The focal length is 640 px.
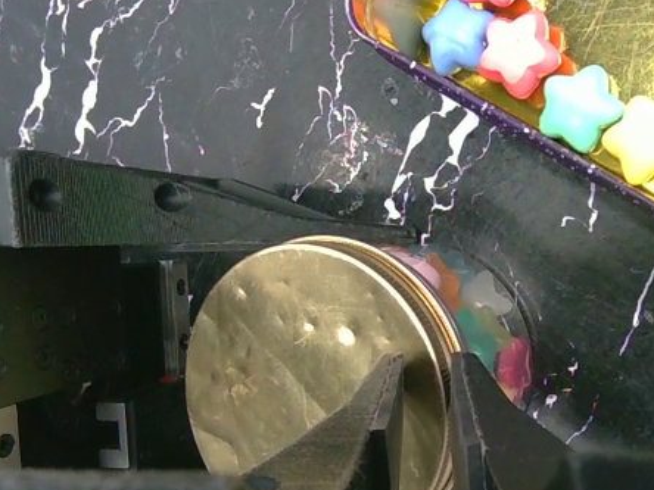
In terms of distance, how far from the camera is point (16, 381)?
0.17m

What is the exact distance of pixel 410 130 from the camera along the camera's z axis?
8.69 inches

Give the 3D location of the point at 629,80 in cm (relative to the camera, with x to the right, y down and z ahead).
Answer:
(8.6, -4.8, 17.4)

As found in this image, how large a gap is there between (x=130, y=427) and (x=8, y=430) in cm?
3.8

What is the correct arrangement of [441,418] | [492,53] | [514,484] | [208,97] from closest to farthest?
[514,484] < [441,418] < [492,53] < [208,97]

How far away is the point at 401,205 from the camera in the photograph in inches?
8.82

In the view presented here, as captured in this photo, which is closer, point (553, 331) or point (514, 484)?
point (514, 484)

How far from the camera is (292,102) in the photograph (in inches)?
9.80

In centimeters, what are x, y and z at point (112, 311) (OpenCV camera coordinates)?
(-6.1, 2.0, 19.7)

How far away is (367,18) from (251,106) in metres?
0.10

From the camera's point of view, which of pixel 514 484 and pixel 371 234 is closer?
pixel 514 484

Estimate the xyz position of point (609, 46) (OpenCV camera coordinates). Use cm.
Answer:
(8.1, -5.8, 17.7)

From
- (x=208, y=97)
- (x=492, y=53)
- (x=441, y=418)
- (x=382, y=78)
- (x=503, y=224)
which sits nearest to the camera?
(x=441, y=418)

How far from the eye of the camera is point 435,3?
7.98 inches

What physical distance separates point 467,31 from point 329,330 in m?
0.10

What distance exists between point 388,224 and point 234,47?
9.7cm

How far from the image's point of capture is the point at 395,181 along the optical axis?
225 millimetres

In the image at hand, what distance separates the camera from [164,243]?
0.18 meters

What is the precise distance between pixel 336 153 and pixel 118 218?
0.295ft

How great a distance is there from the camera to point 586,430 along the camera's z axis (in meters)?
0.19

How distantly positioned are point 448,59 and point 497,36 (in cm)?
1.8

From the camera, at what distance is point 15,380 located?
0.17 metres

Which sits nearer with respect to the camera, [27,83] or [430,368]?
[430,368]
